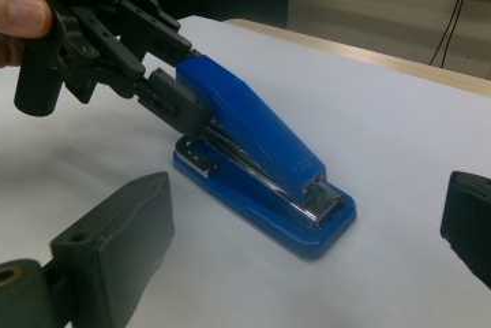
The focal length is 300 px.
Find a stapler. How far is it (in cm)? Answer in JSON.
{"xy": [242, 155], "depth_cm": 18.7}
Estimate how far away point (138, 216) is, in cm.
6.9
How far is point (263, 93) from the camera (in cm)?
30.4
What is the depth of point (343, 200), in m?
0.172
